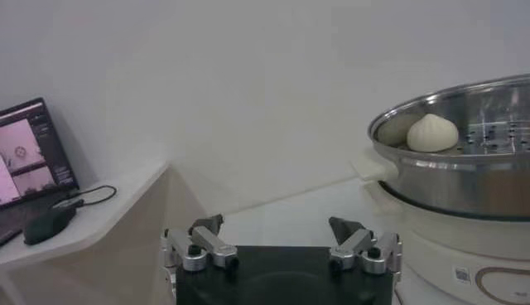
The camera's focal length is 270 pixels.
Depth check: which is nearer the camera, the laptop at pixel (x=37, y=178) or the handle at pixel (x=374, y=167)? handle
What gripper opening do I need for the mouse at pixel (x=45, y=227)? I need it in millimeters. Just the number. 45
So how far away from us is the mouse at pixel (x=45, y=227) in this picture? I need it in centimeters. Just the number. 47.6
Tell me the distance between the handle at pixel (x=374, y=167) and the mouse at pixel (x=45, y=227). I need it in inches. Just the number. 22.0
